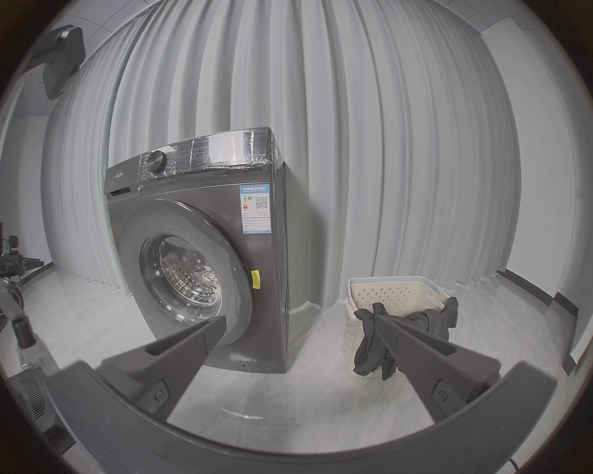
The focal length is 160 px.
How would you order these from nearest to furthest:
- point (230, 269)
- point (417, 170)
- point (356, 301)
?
point (230, 269), point (356, 301), point (417, 170)

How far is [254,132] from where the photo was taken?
305 mm

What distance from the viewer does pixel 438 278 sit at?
34.00 inches

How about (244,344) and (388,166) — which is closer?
(244,344)

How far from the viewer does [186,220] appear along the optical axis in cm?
31.3

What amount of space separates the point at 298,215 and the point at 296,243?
0.145 meters

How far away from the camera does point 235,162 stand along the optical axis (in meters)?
0.310

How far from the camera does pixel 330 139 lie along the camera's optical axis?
66.9 centimetres

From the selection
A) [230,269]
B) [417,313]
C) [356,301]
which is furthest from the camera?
[356,301]

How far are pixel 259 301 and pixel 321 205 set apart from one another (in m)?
0.551

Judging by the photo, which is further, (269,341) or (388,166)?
(388,166)

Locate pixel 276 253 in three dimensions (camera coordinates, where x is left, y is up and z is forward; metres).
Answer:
(0.050, -0.039, 0.385)

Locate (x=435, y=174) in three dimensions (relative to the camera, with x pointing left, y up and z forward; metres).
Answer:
(-0.781, 0.356, 0.695)

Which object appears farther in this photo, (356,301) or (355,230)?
(355,230)

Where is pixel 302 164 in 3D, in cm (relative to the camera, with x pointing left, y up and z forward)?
(-2.7, 34.9, 73.3)

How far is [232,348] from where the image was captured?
47.5 centimetres

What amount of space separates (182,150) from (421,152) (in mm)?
1094

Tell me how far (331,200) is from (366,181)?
0.211 m

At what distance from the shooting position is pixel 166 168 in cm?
30.8

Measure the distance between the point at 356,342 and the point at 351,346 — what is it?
0.072m

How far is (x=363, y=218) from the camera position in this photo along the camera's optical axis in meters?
0.799

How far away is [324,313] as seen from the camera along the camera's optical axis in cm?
90.6

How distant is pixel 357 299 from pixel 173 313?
2.325 ft
